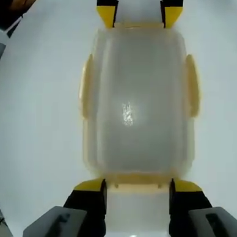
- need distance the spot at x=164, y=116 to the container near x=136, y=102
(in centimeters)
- Approximately 3.2 centimeters.
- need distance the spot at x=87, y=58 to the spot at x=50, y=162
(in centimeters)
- Approximately 13.4 centimeters.
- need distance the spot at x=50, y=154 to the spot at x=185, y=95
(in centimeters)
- Approximately 16.8 centimeters.
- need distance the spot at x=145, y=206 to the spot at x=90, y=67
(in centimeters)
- Approximately 16.8 centimeters.
